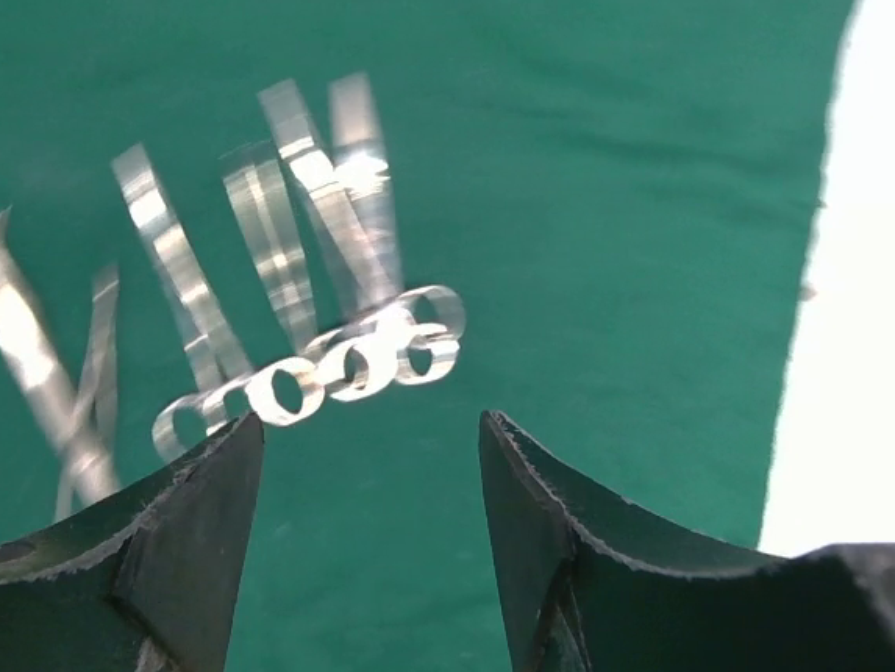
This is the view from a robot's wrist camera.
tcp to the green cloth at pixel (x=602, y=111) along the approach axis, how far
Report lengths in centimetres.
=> approximately 18.3 centimetres
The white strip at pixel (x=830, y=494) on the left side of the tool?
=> no
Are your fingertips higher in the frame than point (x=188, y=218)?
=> no
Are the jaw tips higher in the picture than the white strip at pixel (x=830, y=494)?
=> yes
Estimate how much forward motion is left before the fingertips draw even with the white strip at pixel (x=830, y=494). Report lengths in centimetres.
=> approximately 9.3 centimetres
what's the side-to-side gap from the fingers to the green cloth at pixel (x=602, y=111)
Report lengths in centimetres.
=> right by 10.3 centimetres
